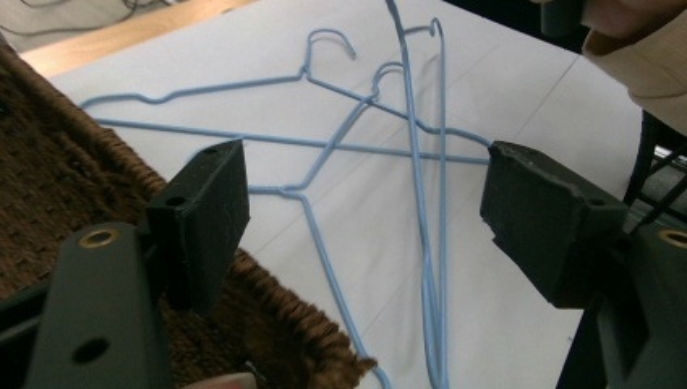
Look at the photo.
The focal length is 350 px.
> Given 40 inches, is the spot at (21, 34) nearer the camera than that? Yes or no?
No
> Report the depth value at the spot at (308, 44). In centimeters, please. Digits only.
42.7
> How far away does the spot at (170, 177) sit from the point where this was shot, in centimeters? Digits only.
28.5
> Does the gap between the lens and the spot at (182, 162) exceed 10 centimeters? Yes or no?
Yes
